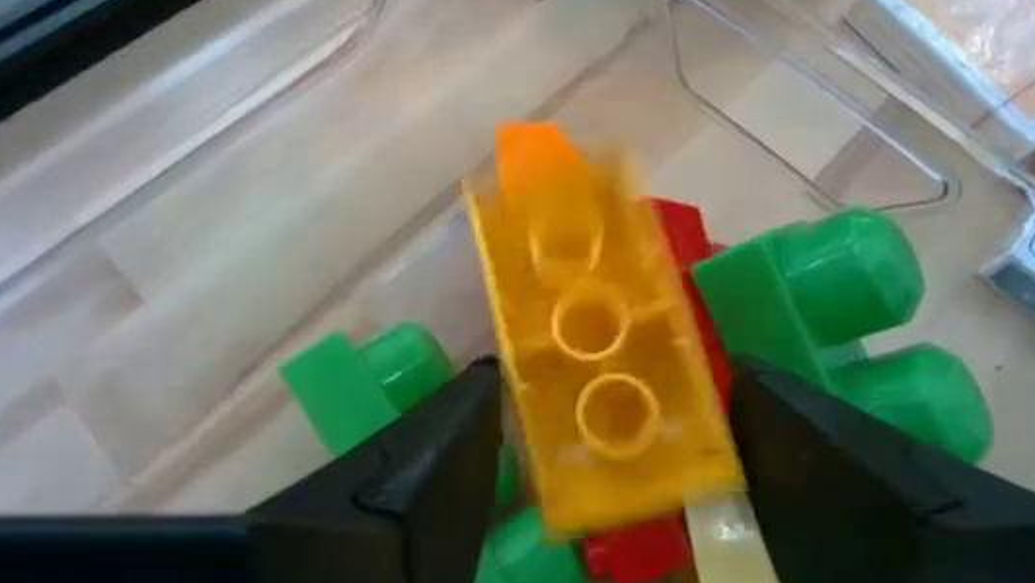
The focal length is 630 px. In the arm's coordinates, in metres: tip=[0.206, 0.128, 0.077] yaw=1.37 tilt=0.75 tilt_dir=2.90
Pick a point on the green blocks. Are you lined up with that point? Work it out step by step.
Green blocks: at (835, 295)
Going straight down, the gripper lands at: (621, 381)
Offset right in the picture ≈ 0.047 m
Offset up in the picture ≈ 0.022 m
Picture right, in the arm's axes = (cos(yaw), sin(yaw)) = (cos(1.37), sin(1.37)) = (0.199, 0.980)
Picture up, in the arm's axes = (-sin(yaw), cos(yaw)) = (-0.980, 0.199)
Move = offset right × picture right + offset up × picture up = 0.047 × (0.199, 0.980) + 0.022 × (-0.980, 0.199) = (-0.012, 0.050) m
New position = tip + move = (0.206, 0.128) + (-0.012, 0.050) = (0.194, 0.178) m
Length of the move = √((-0.012)² + 0.050²) = 0.051 m
Lined up (within 0.02 m)? 0.051 ≥ 0.02, so no
